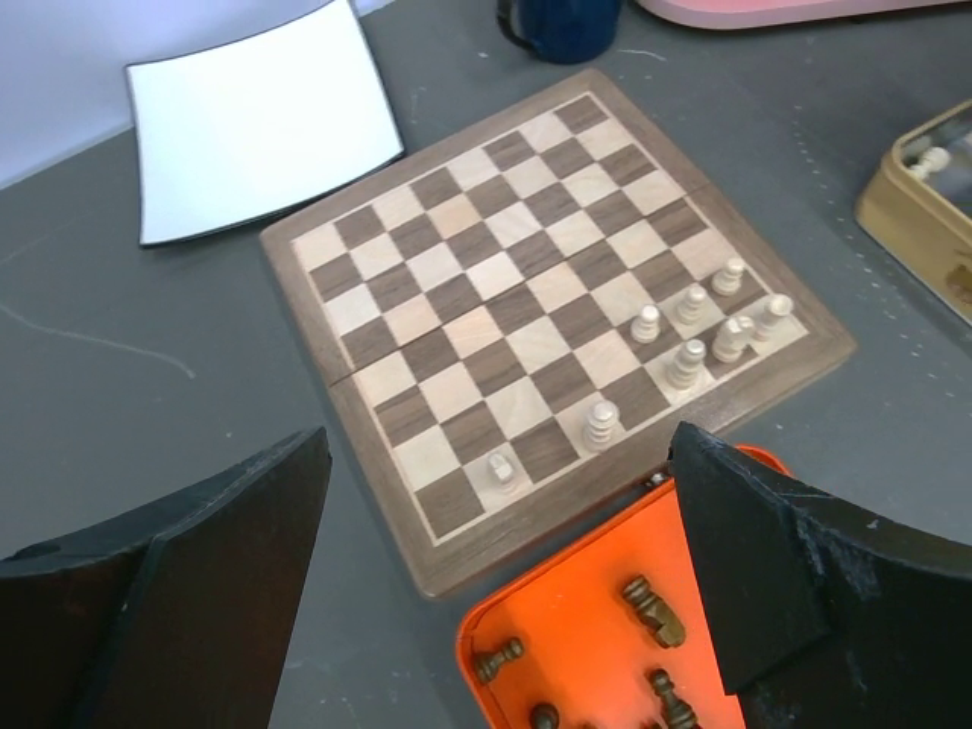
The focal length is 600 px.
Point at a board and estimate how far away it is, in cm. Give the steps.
Pixel: (467, 287)
Endpoints: (341, 419), (724, 198)
Size in pixels = √((724 - 341)² + (419 - 198)²) = 442 px
Actual size ≈ 28.7 cm
Depth = focal length · actual size / size in pixels = 600 · 28.7 / 442 = 39.0 cm
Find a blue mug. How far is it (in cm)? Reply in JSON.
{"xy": [568, 31], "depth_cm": 46.7}
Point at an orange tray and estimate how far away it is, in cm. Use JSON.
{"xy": [585, 661], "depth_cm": 31.3}
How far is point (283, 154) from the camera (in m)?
0.47
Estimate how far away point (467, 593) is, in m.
0.34
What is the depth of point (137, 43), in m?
0.51
